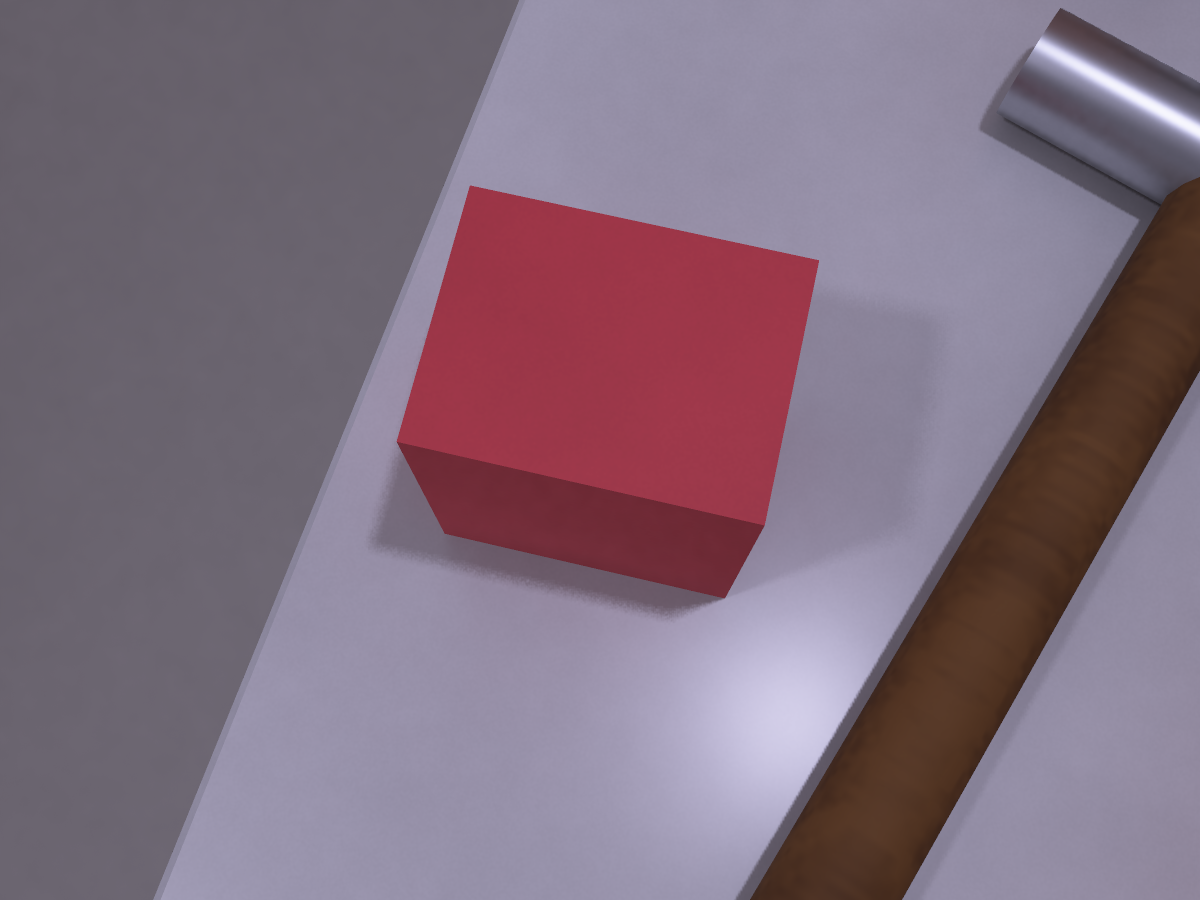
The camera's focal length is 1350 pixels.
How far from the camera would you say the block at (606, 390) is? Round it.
9 inches.
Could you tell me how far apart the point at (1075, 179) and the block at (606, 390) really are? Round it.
6 inches.
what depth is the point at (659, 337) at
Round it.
9 inches.
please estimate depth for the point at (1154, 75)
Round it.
12 inches.
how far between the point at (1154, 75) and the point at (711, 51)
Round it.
4 inches.
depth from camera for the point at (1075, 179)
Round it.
13 inches.
